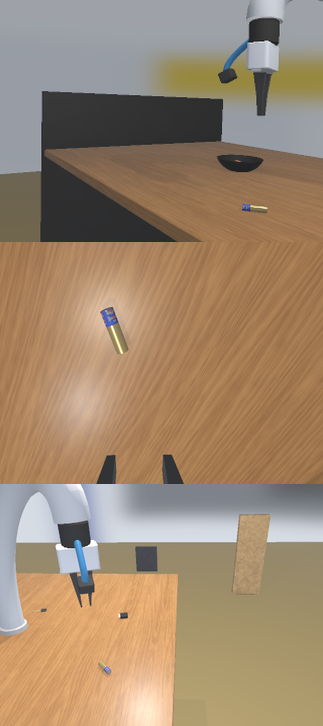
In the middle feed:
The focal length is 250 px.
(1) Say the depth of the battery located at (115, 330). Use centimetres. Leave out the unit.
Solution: 27
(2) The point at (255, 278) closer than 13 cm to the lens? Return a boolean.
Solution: false
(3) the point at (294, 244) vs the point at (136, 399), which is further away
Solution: point at (136, 399)
